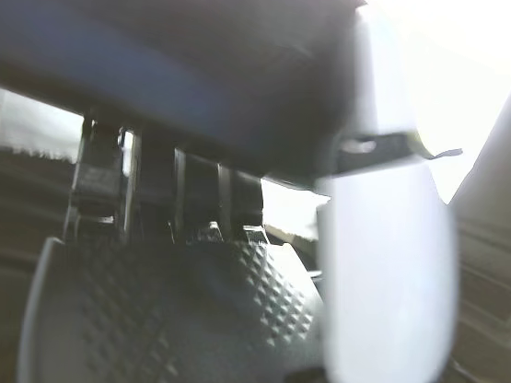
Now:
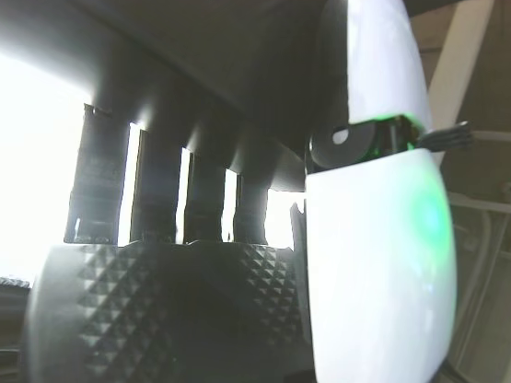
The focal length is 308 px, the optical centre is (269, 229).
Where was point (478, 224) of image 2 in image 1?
out of view
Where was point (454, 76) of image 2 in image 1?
out of view
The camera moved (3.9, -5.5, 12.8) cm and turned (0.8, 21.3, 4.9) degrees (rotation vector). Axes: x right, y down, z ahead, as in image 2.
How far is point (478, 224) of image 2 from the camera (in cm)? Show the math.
In image 1: out of view, so can't triangulate
Depth by eye ≈ 181.0 cm
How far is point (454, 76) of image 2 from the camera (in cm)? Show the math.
In image 1: out of view, so can't triangulate
Depth by eye ≈ 159.3 cm
